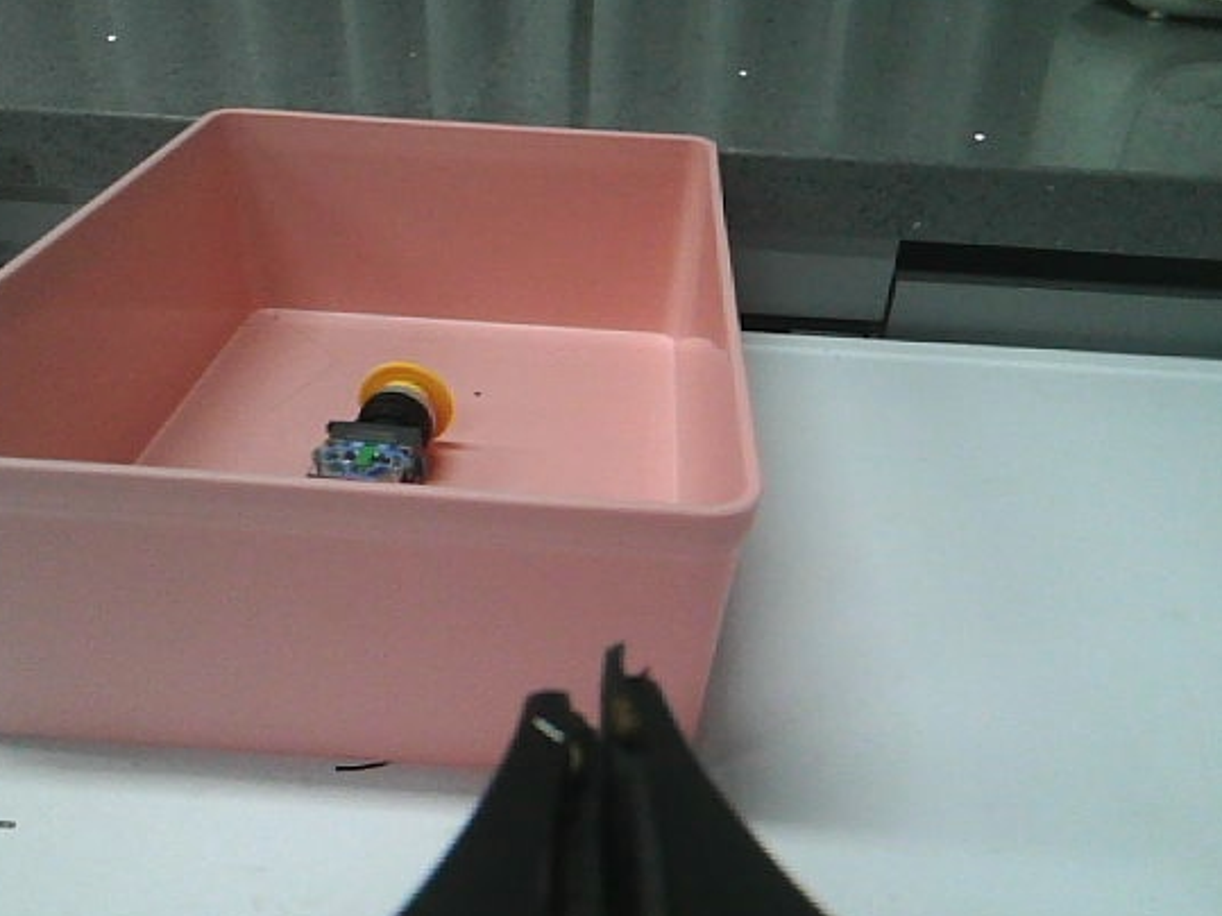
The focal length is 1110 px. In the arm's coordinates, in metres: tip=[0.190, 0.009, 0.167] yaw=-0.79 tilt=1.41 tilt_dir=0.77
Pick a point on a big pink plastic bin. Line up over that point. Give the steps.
Big pink plastic bin: at (314, 608)
Where the gripper would land: below the picture
Error right in the picture ≈ -0.069 m
Error up in the picture ≈ 0.143 m
Picture right, in the arm's axes = (cos(yaw), sin(yaw)) = (cos(-0.79), sin(-0.79)) = (0.704, -0.710)
Picture up, in the arm's axes = (-sin(yaw), cos(yaw)) = (0.710, 0.704)
Move = error right × picture right + error up × picture up = -0.069 × (0.704, -0.710) + 0.143 × (0.710, 0.704) = (0.053, 0.150) m
Goal = tip + move = (0.190, 0.009) + (0.053, 0.150) = (0.243, 0.159) m
Length of the move = √(0.053² + 0.150²) = 0.159 m
Lined up to begin with (within 0.02 m)? 0.159 ≥ 0.02, so no
